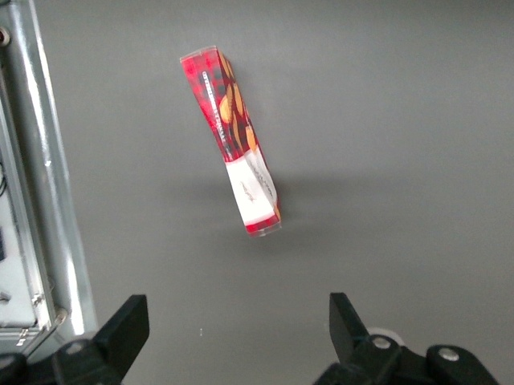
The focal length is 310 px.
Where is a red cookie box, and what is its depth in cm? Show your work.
Location: (231, 140)
Opposite edges: (200, 49), (271, 231)
Size in the image = √((271 − 200)² + (231 − 49)²) = 195 px
Physical size ≈ 21.3 cm
Distance from the camera = focal length × physical size / size in the image = 310 × 21.3 / 195 = 33.9 cm
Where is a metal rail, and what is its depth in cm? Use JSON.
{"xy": [44, 176], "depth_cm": 46.2}
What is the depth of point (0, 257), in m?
0.476
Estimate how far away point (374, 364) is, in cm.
9.2
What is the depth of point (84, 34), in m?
0.414
